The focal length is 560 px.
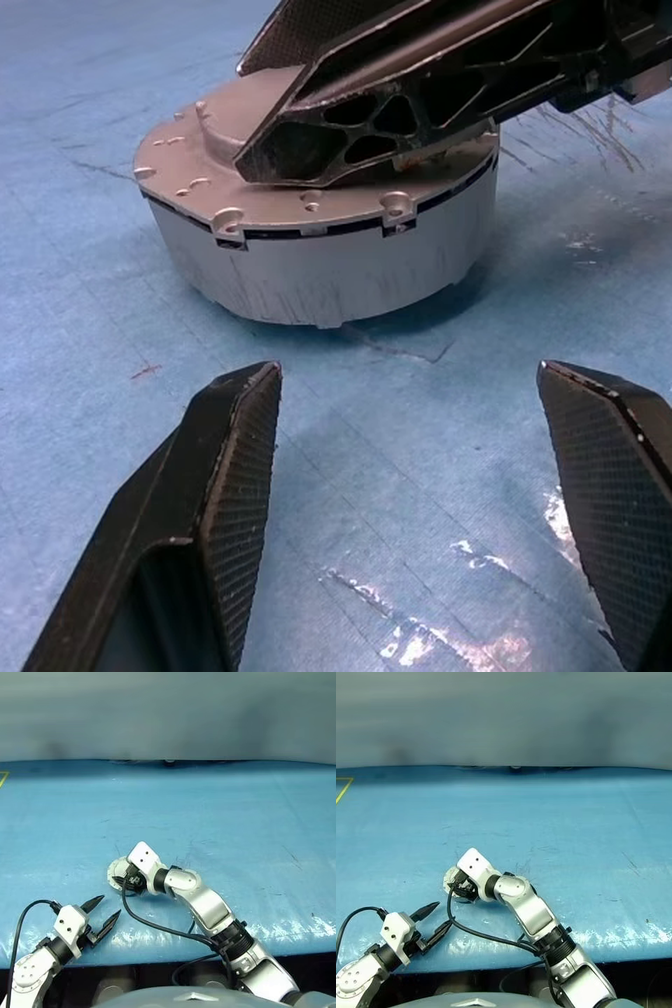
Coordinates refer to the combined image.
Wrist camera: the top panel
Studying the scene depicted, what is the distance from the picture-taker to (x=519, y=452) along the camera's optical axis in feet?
0.379

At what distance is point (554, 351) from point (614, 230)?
61mm

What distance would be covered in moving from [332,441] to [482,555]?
0.127 ft

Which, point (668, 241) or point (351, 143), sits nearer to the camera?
point (351, 143)

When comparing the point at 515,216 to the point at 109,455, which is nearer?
the point at 109,455

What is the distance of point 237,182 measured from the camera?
5.11 inches

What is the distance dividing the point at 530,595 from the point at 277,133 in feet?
0.324

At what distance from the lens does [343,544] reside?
0.342 feet

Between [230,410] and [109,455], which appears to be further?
[109,455]

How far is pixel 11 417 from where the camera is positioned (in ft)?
0.434

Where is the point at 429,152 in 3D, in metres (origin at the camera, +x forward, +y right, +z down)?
(0.114, 0.019, -0.038)

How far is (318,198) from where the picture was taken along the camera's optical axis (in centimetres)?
12.0

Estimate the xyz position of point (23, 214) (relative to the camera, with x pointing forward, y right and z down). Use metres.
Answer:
(0.197, -0.108, -0.042)

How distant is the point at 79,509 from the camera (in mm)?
114

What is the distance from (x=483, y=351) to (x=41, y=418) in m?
0.106

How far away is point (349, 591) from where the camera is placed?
9.8cm

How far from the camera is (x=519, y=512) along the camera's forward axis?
0.348 feet
